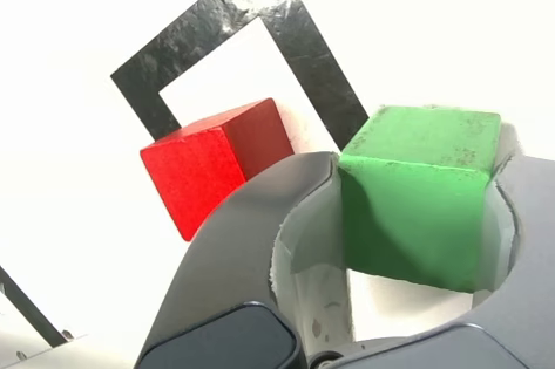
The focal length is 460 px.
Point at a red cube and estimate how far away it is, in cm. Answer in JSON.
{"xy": [208, 158], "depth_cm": 15.9}
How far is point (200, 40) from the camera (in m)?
0.185
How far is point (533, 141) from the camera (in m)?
0.163
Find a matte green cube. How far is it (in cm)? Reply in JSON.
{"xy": [415, 165], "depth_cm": 10.8}
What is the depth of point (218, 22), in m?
0.179
